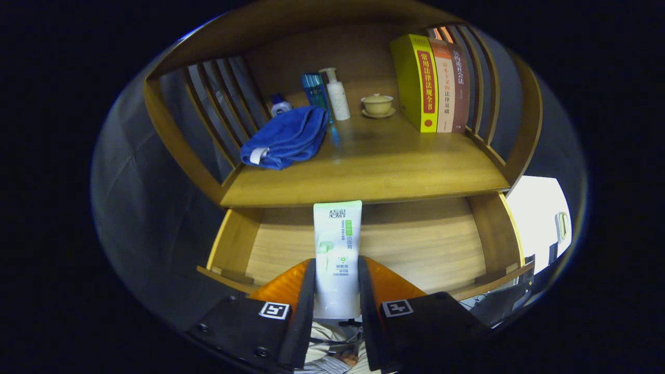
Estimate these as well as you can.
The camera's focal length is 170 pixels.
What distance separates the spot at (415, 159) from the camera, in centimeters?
25.6 cm

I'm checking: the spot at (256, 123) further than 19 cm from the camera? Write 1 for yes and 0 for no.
1

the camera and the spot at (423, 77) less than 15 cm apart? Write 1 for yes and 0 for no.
0

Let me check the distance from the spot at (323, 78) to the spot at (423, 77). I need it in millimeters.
265 mm

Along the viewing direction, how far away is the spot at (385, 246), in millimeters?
317 mm

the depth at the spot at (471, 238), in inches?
10.6 in

